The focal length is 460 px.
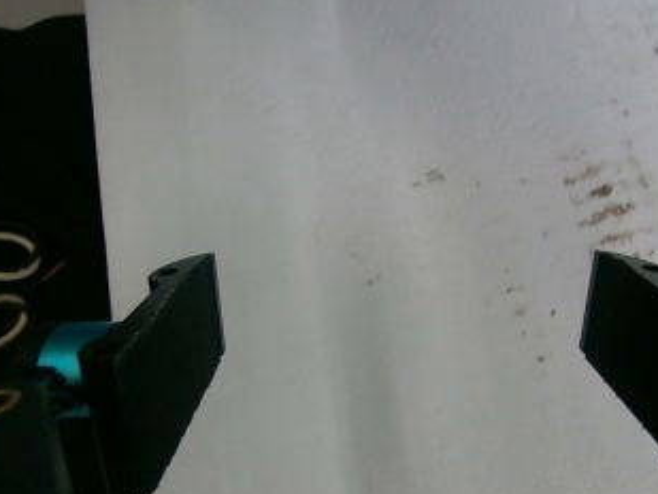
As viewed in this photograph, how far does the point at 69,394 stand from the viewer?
70 millimetres

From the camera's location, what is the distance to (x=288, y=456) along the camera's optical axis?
0.201 meters

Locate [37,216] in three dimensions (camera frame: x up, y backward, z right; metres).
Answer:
(0.022, -0.341, -0.208)

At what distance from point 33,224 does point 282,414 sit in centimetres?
25.0

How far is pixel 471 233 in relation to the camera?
0.713 ft

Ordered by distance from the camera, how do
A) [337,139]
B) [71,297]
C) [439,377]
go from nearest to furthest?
[439,377]
[337,139]
[71,297]

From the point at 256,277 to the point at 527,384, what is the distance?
132 mm

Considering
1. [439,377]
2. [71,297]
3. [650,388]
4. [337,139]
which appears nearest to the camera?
[650,388]

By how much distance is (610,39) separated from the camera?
0.234 meters

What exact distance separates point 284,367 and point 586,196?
164mm

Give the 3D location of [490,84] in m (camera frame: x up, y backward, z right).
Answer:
(0.084, -0.233, 0.083)

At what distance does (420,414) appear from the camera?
0.657 feet

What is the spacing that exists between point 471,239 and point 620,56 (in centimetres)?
12.8

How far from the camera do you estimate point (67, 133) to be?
35.6 centimetres

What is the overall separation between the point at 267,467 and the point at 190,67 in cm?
20.1

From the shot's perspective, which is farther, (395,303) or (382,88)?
(382,88)

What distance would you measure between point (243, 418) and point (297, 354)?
36 millimetres

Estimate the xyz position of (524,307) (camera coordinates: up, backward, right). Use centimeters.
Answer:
(-2.8, -20.7, 9.0)

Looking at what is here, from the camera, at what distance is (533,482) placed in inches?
7.48

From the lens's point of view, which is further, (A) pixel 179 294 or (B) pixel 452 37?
(B) pixel 452 37

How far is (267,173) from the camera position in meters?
0.232

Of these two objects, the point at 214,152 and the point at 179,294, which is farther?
the point at 214,152

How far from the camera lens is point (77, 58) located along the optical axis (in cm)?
37.2
